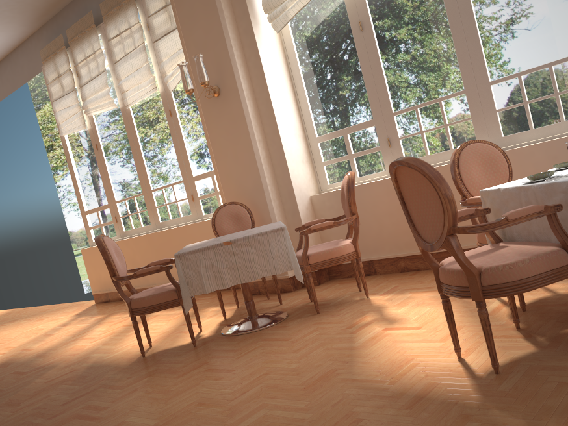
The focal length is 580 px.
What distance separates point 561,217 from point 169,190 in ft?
17.1

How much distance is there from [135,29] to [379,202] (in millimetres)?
3707

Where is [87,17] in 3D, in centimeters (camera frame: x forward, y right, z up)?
(723, -245, 243)

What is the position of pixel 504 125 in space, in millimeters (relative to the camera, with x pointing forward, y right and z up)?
(4194, 1613, 644)

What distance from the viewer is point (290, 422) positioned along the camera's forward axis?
2325 millimetres

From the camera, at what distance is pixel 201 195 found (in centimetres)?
655

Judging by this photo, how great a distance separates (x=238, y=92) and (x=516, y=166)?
246cm

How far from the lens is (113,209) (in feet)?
25.5

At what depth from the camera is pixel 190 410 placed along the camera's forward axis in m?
2.77

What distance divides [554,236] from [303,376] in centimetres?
133

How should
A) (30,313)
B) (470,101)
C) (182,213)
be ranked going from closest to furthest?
1. (470,101)
2. (182,213)
3. (30,313)

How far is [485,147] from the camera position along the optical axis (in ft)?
11.3

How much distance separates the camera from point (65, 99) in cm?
791

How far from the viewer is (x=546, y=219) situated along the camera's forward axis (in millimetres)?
2410

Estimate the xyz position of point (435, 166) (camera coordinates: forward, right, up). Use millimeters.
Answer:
(4601, 1216, 372)

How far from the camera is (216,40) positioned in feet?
17.1

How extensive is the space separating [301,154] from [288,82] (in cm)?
68

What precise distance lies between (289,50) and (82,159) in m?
4.01

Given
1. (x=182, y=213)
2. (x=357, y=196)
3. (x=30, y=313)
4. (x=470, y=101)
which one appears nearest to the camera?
(x=470, y=101)

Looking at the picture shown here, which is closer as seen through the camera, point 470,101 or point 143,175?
point 470,101

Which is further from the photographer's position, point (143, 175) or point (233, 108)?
point (143, 175)

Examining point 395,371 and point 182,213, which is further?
point 182,213

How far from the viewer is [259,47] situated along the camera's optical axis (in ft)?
16.8
